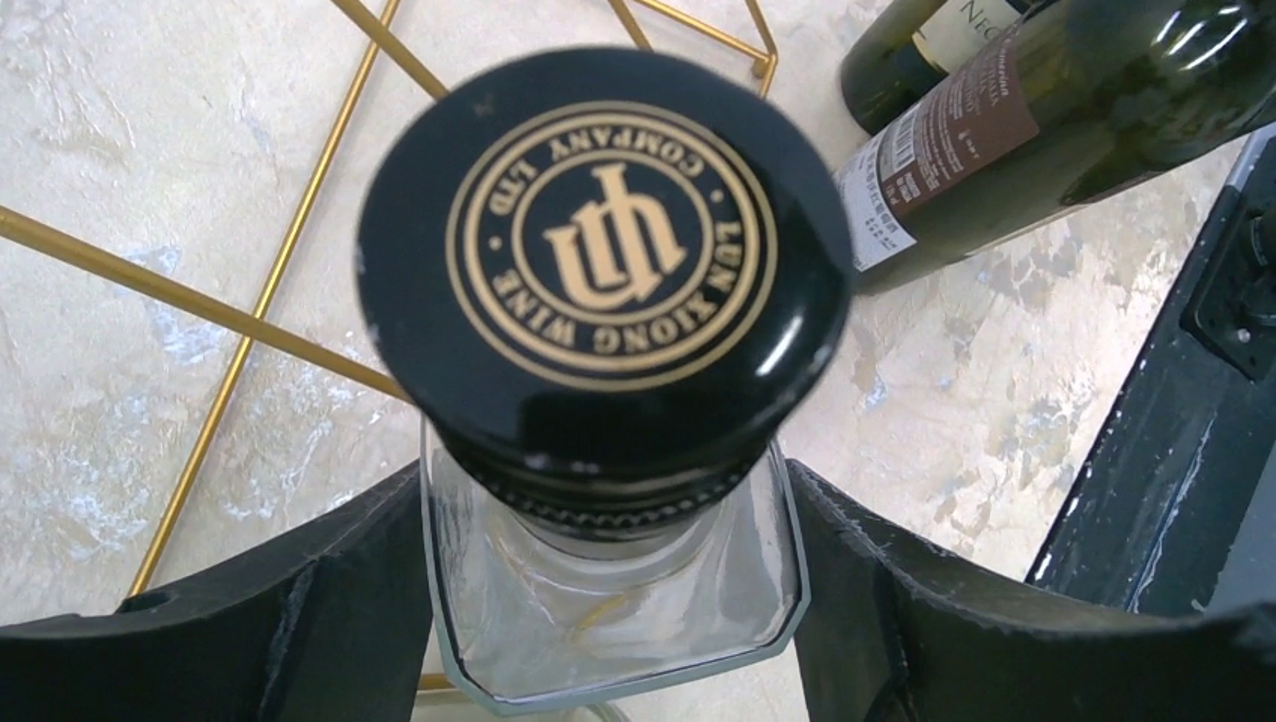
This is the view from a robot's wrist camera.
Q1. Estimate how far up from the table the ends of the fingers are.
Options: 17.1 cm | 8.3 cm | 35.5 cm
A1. 17.1 cm

